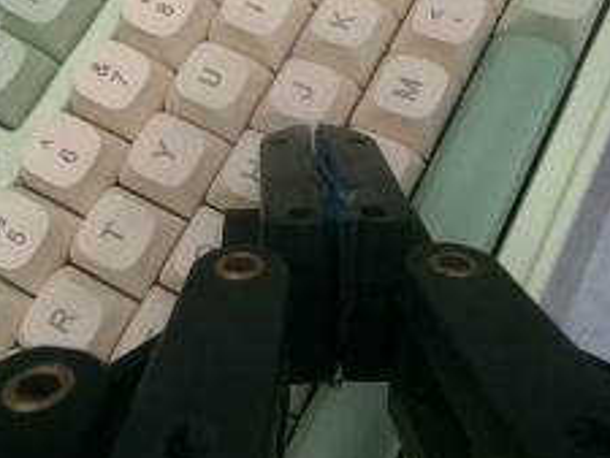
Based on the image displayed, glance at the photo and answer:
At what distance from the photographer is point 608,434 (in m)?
0.05

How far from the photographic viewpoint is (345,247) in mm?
85

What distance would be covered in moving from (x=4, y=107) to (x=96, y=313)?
5.1cm

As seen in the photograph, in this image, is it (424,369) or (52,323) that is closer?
(424,369)

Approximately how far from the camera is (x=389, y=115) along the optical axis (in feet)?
0.38

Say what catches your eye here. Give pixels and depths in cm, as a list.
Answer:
- keyboard (115, 134): 12.2 cm
- green space bar (494, 134): 11.4 cm

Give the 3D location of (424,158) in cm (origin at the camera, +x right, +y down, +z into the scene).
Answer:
(2.3, -1.4, 11.7)

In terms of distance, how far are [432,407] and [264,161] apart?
0.05 meters

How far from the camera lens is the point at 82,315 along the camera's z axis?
0.11 m

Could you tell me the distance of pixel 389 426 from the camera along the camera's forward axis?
0.10m

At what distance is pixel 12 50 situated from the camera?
0.12 m

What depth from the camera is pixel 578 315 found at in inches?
5.06

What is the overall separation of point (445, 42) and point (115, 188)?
7.3 centimetres

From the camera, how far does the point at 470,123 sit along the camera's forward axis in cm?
11.5

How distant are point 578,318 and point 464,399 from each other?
7.7 cm

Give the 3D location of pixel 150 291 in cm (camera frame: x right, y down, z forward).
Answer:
(-3.0, 1.2, 11.4)

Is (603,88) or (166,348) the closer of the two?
(166,348)
